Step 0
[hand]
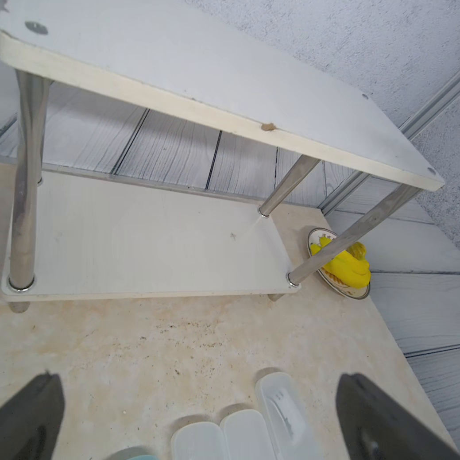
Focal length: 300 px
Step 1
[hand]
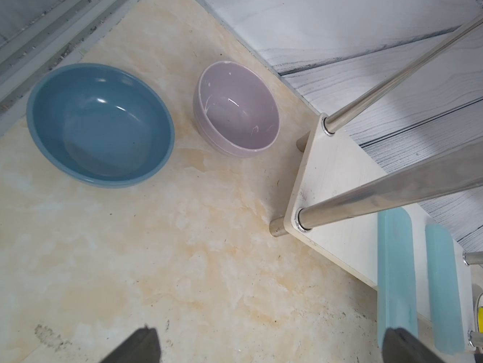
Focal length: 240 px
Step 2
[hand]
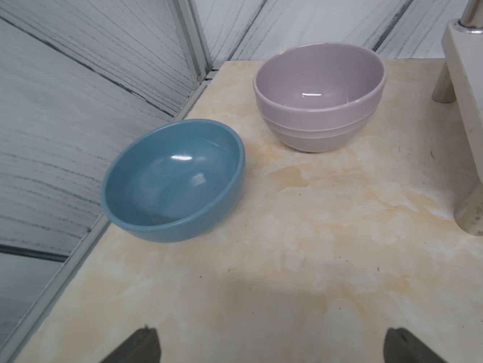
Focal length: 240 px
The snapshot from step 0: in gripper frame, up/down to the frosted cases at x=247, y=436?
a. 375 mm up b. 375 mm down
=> b.
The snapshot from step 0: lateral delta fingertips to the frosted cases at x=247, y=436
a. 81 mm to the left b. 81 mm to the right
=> b.
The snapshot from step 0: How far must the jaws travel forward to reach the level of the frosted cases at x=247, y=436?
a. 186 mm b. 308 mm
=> a.
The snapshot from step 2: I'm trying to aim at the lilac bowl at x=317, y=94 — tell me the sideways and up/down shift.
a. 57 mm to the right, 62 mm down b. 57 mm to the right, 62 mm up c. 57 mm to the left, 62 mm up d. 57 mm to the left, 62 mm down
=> b.
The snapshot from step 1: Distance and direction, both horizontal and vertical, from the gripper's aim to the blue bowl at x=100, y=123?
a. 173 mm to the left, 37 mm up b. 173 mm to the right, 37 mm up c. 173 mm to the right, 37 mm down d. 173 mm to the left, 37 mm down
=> a.
